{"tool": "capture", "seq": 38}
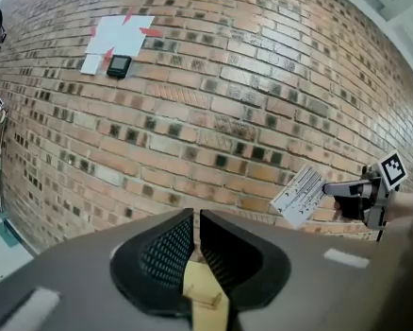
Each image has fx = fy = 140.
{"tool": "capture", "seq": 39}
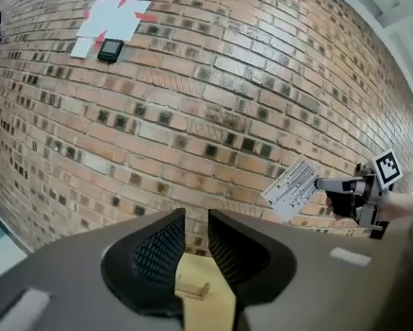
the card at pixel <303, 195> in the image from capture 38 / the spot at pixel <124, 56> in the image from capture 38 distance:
74.0cm
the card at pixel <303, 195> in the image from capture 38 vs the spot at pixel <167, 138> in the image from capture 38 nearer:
the card at pixel <303, 195> in the image from capture 38
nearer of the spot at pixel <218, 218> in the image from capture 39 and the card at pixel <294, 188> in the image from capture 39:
the spot at pixel <218, 218> in the image from capture 39
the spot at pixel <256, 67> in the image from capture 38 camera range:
44.0cm
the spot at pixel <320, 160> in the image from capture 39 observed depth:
55.1cm
